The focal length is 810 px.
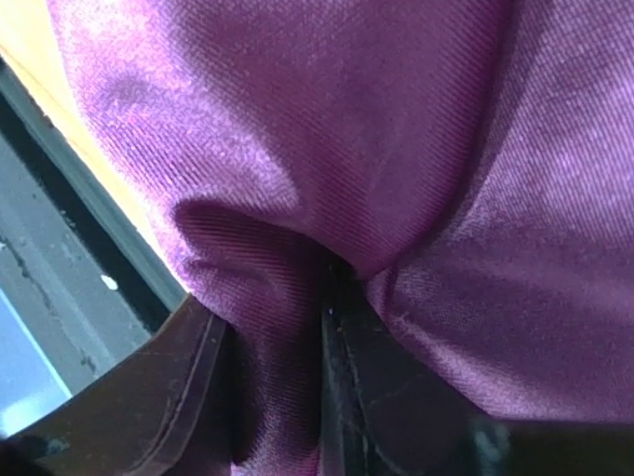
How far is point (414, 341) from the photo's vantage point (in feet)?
0.420

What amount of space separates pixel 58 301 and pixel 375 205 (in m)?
0.231

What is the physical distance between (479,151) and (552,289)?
2.1 cm

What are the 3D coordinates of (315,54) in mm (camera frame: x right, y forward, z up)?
(0, 97, 22)

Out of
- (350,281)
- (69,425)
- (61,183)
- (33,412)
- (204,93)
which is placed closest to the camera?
(69,425)

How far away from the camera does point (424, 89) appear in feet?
0.327

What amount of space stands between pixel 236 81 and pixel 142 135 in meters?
0.017

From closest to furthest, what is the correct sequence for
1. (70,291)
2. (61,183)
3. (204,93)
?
1. (204,93)
2. (61,183)
3. (70,291)

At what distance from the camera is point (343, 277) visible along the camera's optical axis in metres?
0.123

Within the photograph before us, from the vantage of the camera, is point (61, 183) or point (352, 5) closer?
point (352, 5)

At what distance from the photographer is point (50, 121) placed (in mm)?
262

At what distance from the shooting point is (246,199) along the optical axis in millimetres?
107

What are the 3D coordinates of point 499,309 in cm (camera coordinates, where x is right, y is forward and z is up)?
(2.6, 11.6, -1.0)

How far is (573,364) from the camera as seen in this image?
0.368 ft

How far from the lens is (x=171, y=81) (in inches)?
4.04

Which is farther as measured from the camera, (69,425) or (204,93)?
(204,93)

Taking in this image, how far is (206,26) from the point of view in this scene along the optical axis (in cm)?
9.7

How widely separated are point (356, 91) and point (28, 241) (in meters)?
0.242

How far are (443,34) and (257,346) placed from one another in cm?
5.0

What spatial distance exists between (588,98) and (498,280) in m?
0.032

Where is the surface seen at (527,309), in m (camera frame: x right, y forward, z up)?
(0.029, 0.113, -0.010)

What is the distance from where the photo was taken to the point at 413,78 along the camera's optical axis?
9.9 cm

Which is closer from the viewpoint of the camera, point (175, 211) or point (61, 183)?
point (175, 211)
